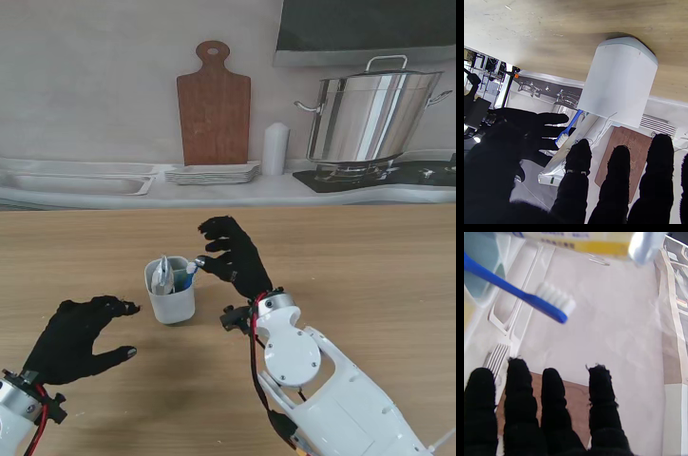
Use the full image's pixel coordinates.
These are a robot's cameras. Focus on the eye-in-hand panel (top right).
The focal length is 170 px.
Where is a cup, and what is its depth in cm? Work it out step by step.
Position in the image: (620, 80)
Edges: (607, 118), (633, 37)
Apparent span = sqrt((633 - 607)^2 + (118 - 37)^2) = 85 px
Actual span ≈ 11.0 cm
Depth = focal length * actual span / apparent span = 170 * 11.0 / 85 = 22.0 cm
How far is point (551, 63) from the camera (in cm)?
56.9
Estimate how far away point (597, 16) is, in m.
0.207
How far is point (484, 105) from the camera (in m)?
0.234
